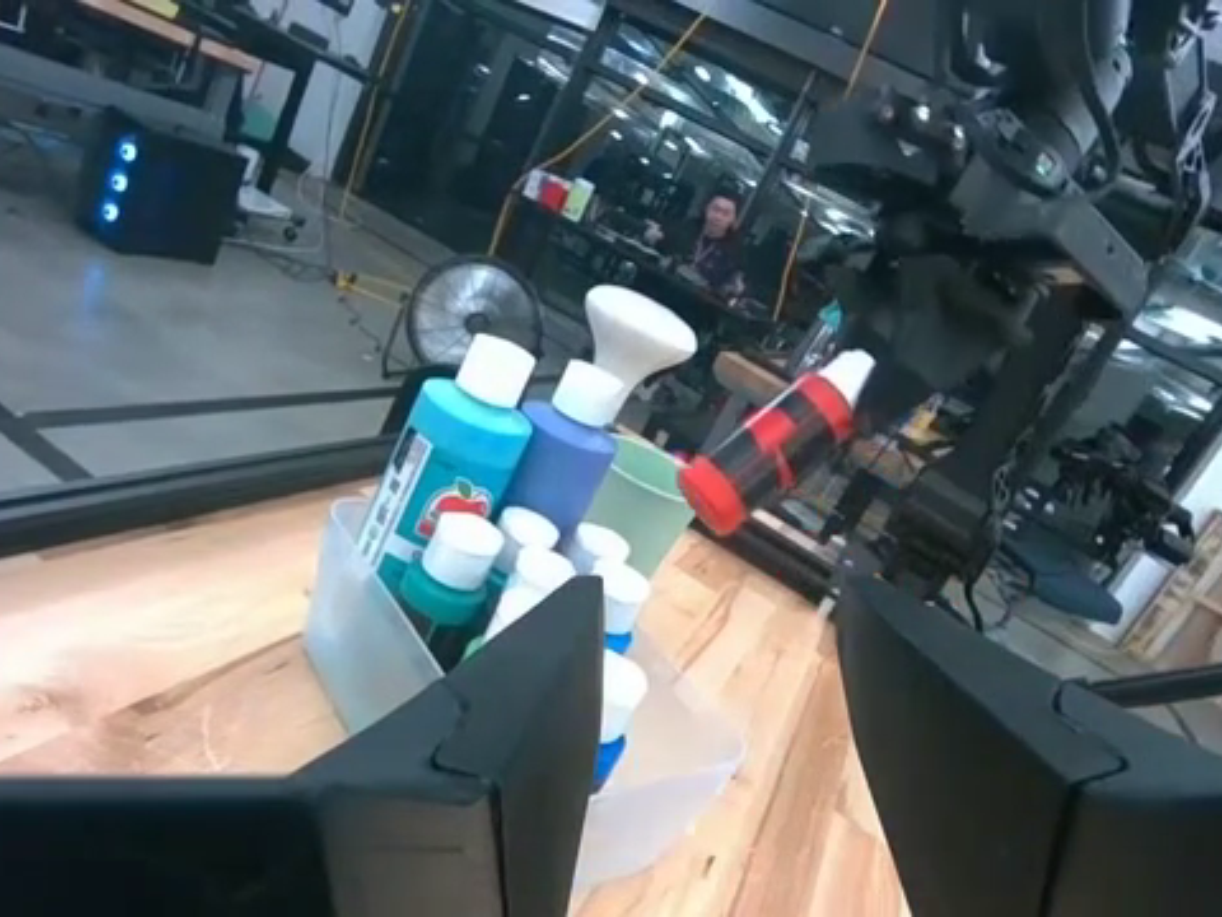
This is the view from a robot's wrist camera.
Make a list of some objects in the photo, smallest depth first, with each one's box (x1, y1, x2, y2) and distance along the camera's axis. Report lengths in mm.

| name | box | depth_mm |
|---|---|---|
| teal paint bottle | [397, 512, 504, 672] | 324 |
| teal paint bottle | [359, 334, 535, 591] | 331 |
| blue paint bottle | [509, 362, 624, 535] | 366 |
| clear plastic bin | [306, 499, 746, 889] | 424 |
| light green cup | [586, 436, 695, 578] | 467 |
| black computer tower | [74, 110, 244, 265] | 3120 |
| black fan | [405, 257, 542, 367] | 3339 |

